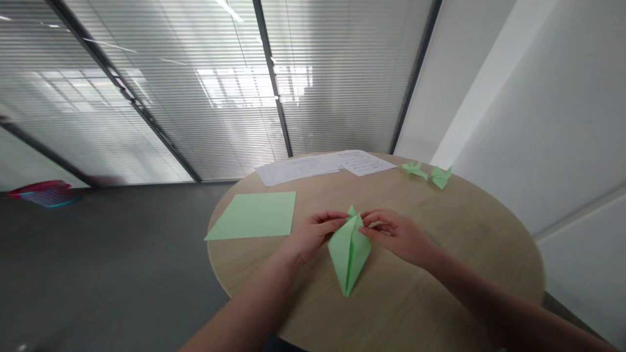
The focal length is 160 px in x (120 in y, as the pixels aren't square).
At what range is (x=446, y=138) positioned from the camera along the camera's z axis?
38.87 inches

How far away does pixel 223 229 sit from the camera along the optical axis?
40.3cm

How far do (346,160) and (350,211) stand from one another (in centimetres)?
48.1

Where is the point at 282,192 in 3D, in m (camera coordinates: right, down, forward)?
(-0.103, 0.075, 0.537)

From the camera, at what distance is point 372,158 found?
0.761m

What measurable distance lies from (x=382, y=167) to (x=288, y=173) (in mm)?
408

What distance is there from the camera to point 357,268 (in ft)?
0.865

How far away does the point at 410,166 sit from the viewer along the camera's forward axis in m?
0.577

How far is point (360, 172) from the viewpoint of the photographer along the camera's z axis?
2.067 ft

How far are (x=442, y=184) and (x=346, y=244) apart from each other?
0.450 m

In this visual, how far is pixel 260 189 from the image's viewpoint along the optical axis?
0.566m

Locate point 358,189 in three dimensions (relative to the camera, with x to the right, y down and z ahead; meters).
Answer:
(0.153, 0.061, 0.516)

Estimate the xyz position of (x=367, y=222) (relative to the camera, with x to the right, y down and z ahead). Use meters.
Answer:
(0.095, 0.106, 0.266)

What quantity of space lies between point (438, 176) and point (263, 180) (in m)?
0.648

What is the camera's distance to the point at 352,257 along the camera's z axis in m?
0.266

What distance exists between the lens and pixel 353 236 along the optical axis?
26.9 cm
